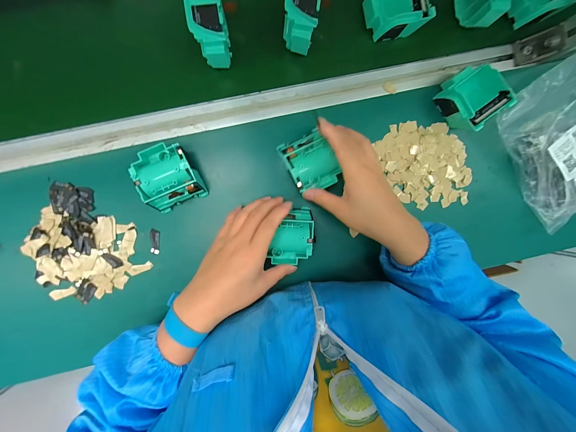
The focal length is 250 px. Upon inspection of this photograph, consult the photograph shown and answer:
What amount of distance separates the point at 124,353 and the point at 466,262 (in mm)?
409

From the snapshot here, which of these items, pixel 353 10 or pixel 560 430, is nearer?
pixel 560 430

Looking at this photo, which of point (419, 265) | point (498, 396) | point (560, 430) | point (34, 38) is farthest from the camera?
point (34, 38)

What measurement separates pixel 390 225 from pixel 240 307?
196 millimetres

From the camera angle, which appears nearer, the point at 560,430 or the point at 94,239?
the point at 560,430

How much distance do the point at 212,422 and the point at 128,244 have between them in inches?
10.56

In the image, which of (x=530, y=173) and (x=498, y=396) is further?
(x=530, y=173)

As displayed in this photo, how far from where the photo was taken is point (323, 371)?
8.55 inches

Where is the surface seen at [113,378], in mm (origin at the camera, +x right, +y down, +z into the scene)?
(-186, 172, 268)

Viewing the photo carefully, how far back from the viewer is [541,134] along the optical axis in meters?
0.359

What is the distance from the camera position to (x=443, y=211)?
398 mm

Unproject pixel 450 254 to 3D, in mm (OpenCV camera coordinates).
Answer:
(191, 45, 296)

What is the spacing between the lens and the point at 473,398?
0.629ft

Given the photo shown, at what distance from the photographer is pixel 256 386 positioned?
8.48 inches

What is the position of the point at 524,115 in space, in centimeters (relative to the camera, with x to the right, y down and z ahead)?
(34.0, -14.5, 36.3)

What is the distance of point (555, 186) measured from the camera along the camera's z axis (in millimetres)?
371

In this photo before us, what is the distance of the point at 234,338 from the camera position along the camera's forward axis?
264 millimetres

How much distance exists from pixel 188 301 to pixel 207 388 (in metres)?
0.090

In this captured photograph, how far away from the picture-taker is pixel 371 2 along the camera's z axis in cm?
34.7

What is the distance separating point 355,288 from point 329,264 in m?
0.108

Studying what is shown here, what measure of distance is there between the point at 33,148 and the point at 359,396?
1.621 feet

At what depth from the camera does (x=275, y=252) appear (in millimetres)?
349

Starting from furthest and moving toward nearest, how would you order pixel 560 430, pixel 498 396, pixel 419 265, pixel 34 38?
pixel 34 38
pixel 419 265
pixel 498 396
pixel 560 430
